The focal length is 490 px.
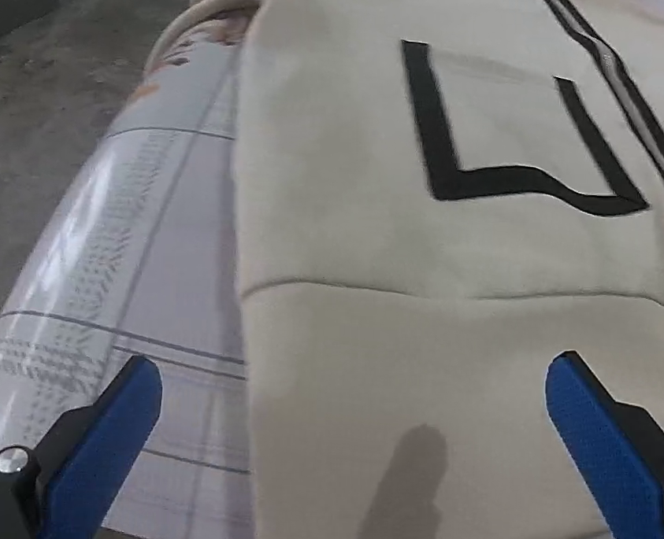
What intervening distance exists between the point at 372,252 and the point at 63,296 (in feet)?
0.38

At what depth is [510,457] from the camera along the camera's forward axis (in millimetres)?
136

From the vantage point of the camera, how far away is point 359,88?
21.8 cm

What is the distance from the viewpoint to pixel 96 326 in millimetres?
155

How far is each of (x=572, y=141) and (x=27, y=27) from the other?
1.49 metres

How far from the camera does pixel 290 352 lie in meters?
0.15

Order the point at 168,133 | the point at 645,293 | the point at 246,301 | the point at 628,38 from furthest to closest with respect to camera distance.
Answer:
the point at 628,38 → the point at 168,133 → the point at 645,293 → the point at 246,301

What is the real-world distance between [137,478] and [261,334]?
0.06 m

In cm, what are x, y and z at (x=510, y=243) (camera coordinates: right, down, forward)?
(7.1, -1.0, 18.5)

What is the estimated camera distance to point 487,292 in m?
0.17

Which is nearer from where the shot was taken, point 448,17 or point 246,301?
point 246,301

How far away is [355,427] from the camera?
13.6 cm

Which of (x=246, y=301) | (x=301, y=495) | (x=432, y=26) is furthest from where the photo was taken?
(x=432, y=26)

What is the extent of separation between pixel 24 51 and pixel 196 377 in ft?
4.40

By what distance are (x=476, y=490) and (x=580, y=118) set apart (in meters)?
0.22

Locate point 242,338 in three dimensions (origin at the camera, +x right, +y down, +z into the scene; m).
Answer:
(-0.030, 0.024, 0.162)

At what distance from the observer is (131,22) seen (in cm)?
114.8

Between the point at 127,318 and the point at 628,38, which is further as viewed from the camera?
the point at 628,38

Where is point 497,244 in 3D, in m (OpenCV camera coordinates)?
(0.065, -0.009, 0.184)

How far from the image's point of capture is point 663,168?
0.778 feet

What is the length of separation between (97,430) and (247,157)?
5.10 inches

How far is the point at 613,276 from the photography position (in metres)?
0.18

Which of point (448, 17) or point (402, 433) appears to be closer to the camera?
point (402, 433)
